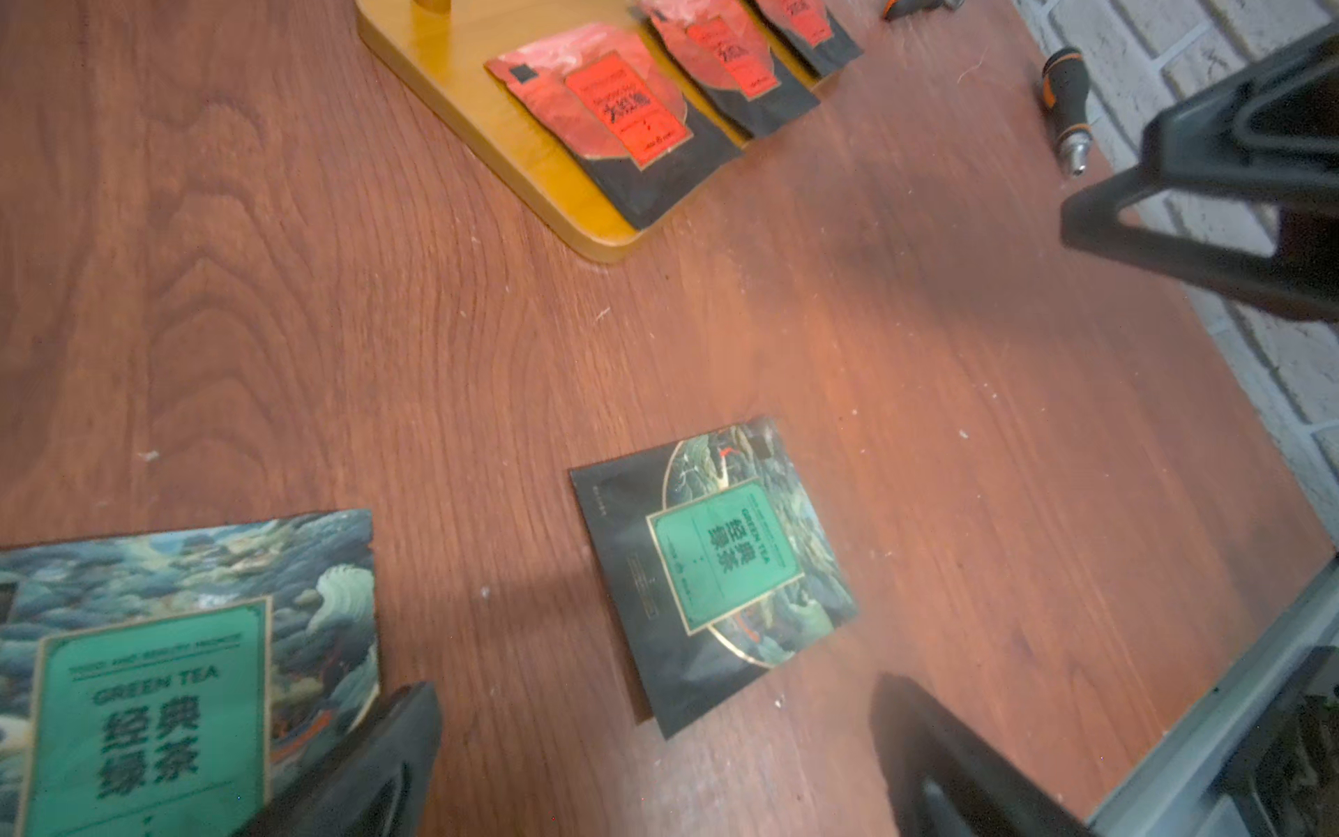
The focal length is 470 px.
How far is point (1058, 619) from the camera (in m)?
0.235
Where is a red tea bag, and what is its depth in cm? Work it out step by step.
Pixel: (583, 77)
Edges: (550, 37), (689, 190)
Span in the image = √((689 − 550)² + (190 − 37)²) = 207 px
Real span ≈ 8.7 cm
Distance from the camera = focal length × real span / span in the image = 470 × 8.7 / 207 = 19.8 cm
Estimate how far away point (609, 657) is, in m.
0.146
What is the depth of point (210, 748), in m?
0.101
